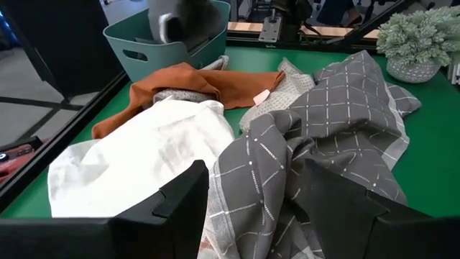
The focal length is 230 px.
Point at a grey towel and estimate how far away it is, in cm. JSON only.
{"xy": [339, 128], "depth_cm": 34.0}
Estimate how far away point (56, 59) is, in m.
1.747
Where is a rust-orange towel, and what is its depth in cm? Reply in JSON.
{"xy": [233, 85], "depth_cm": 44.7}
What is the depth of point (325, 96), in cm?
37.5
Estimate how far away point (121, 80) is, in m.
0.534
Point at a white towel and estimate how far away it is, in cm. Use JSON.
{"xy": [109, 171], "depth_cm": 25.3}
